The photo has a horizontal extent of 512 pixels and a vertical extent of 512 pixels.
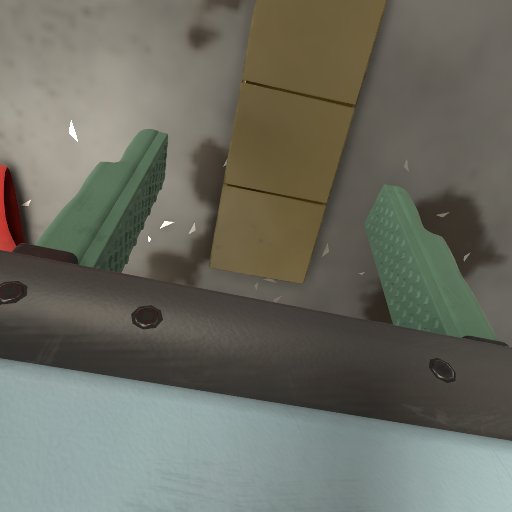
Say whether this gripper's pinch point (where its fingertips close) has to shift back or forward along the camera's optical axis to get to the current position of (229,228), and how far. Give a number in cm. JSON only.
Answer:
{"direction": "forward", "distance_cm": 7.5}

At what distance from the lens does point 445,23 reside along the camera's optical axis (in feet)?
0.624

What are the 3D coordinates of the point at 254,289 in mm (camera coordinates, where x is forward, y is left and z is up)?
(251, 1, -22)

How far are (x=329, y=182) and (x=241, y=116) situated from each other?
60 mm

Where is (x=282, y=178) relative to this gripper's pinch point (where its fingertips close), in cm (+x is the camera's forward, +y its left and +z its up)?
(6.3, -0.8, 1.4)

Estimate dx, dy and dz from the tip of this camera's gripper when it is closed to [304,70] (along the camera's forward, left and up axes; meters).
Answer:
(0.041, -0.017, 0.063)

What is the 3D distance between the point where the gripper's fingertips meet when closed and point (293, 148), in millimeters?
65

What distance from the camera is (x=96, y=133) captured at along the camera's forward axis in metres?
0.209

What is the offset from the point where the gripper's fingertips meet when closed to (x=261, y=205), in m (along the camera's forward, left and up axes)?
(0.069, 0.004, 0.000)

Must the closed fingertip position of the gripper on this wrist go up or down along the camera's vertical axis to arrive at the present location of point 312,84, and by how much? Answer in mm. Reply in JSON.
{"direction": "up", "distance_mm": 57}

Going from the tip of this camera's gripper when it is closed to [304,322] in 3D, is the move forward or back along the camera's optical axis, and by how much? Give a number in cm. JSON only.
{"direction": "back", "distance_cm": 8.3}

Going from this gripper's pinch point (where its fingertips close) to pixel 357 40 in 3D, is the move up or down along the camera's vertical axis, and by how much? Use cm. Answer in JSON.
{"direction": "up", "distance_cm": 7.5}

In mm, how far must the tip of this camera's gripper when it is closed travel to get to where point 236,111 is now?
69

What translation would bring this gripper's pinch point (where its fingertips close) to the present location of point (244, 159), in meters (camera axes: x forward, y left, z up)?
(0.058, 0.013, 0.023)

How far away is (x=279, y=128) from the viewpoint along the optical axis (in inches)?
7.94

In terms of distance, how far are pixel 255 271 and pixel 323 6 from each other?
0.143 m

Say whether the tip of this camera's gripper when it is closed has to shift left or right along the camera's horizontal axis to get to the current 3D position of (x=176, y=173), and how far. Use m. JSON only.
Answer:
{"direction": "left", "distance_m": 0.052}

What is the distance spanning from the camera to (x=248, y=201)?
0.714ft

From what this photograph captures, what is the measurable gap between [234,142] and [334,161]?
55 mm

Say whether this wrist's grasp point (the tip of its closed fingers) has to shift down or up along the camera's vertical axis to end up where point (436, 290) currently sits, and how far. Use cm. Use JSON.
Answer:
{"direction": "down", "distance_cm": 3.9}
